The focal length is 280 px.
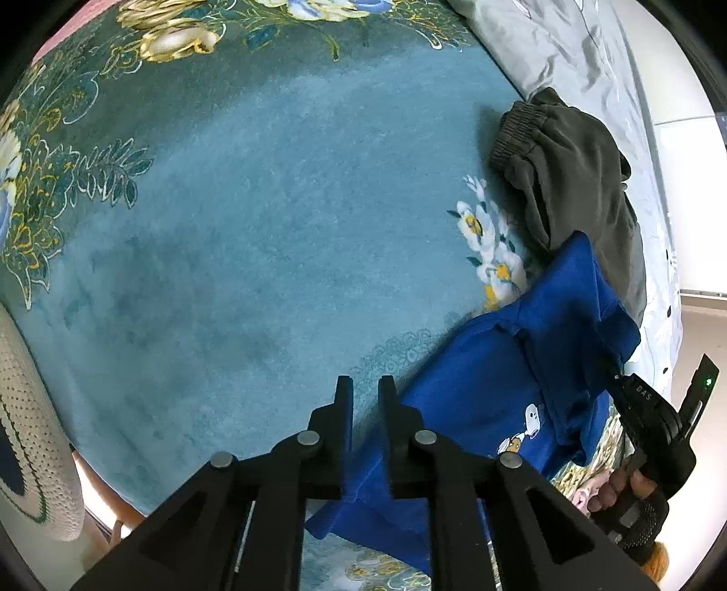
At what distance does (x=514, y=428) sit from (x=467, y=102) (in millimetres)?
401

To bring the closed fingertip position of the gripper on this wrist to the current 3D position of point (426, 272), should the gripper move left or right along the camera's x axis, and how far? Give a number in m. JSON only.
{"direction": "right", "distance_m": 0.060}

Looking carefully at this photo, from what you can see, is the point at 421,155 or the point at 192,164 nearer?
the point at 192,164

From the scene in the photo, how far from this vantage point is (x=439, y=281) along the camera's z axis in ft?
0.83

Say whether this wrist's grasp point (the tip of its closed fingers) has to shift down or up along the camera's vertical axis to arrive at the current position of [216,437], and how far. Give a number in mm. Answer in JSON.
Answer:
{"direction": "down", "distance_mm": 69}

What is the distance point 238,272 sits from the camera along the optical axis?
0.19 m

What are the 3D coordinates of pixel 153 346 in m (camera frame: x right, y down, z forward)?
(-0.158, 0.027, 0.170)

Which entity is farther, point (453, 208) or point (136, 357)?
point (453, 208)

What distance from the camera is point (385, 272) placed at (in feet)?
0.77

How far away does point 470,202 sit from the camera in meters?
0.26

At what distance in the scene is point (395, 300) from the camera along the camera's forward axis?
23.9cm

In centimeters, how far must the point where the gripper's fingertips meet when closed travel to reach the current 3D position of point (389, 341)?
11.3

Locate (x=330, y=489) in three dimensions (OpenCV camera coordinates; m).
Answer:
(-0.008, 0.047, 0.064)

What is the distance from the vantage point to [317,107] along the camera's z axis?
19.8 centimetres

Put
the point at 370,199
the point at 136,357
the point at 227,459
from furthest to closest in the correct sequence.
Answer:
the point at 370,199 > the point at 136,357 > the point at 227,459

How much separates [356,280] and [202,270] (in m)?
0.12

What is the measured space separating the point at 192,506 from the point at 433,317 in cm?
23.7

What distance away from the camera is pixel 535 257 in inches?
11.74

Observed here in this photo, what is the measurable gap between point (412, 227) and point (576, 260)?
0.20m

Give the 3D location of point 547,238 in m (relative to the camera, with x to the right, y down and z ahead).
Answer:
(0.209, -0.081, 0.255)

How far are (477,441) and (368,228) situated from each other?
25.0 cm

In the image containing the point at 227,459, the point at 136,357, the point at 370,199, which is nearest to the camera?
the point at 227,459

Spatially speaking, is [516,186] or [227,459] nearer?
[227,459]

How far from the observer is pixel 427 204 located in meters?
0.24

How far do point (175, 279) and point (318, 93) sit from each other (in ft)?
0.66

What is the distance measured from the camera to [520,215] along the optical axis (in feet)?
0.94

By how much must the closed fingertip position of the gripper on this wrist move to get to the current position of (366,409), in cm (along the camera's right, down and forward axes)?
(0.5, 5.1, 10.6)
